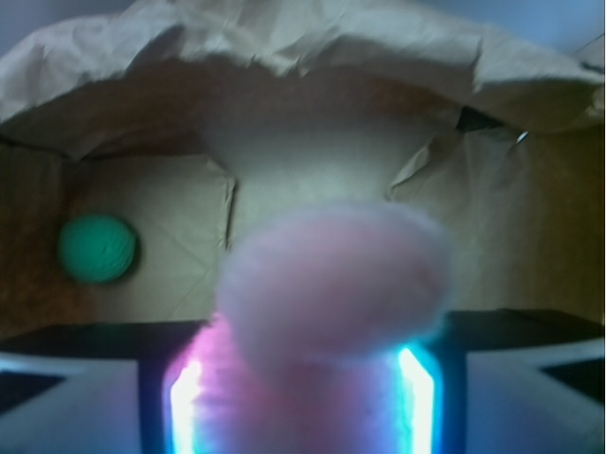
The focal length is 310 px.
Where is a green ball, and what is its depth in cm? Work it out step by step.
Location: (98, 243)
Edge pixels: (58, 248), (134, 248)
Size in pixels = 134 - 58 = 76 px
True size ~ 3.9 cm
Depth = focal length * true size / size in pixels = 310 * 3.9 / 76 = 15.9 cm
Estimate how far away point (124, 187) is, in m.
0.193
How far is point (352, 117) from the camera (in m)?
0.186
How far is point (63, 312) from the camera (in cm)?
18.0
